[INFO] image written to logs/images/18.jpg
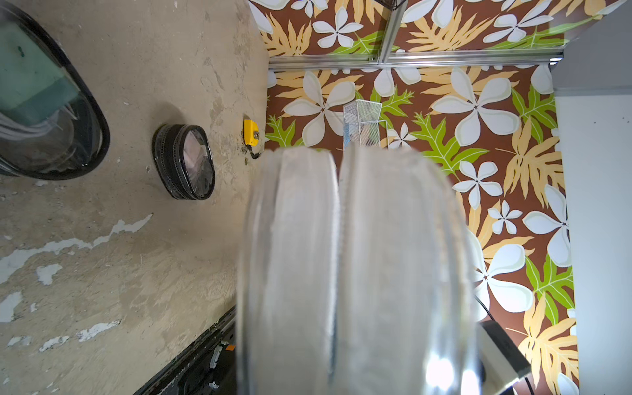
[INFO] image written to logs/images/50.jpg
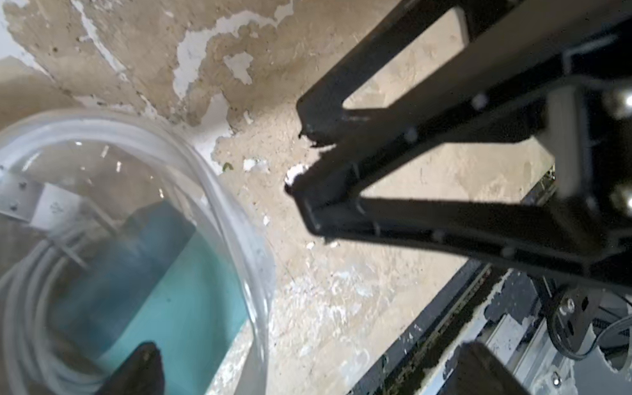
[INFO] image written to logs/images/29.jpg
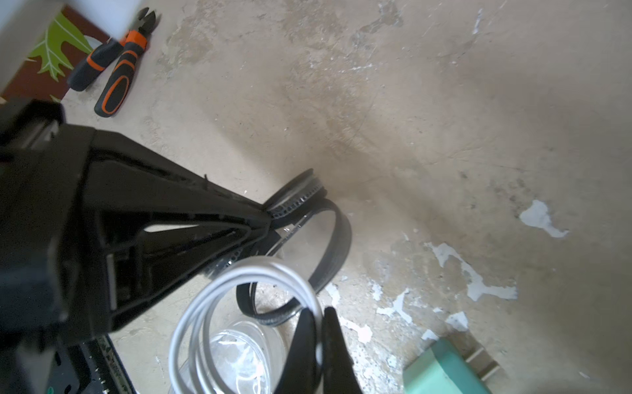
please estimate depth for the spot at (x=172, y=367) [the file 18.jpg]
32.4 centimeters

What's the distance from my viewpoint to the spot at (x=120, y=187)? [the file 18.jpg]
23.8 centimeters

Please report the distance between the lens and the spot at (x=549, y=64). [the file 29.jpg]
18.9 centimeters

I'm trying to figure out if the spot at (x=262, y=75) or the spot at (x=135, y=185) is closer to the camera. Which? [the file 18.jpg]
the spot at (x=135, y=185)

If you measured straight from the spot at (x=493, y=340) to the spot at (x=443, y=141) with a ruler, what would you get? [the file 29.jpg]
15.2 centimeters

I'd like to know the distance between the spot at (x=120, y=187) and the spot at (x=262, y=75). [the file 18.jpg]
55.8 centimeters

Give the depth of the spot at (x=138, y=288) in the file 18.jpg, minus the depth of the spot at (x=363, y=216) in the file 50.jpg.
16.1 centimeters

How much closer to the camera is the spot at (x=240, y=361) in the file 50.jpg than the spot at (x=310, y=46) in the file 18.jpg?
55.2 centimeters

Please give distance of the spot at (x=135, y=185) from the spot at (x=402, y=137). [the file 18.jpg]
71.5 centimeters

